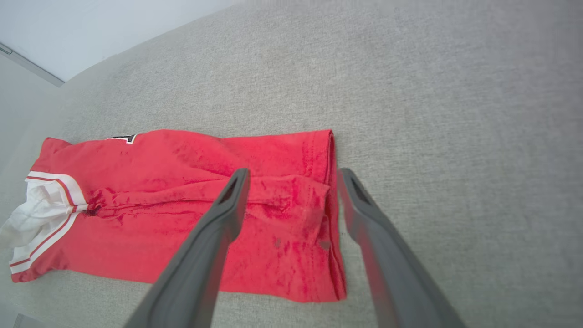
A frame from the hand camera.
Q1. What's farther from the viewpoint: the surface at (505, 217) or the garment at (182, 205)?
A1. garment at (182, 205)

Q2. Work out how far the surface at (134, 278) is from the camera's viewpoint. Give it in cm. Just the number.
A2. 20.3

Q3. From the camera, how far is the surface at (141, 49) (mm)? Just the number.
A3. 427

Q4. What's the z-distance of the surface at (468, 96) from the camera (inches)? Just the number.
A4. 6.6

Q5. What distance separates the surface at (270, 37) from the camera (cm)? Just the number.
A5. 27.7

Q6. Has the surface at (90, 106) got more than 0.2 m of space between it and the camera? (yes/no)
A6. yes

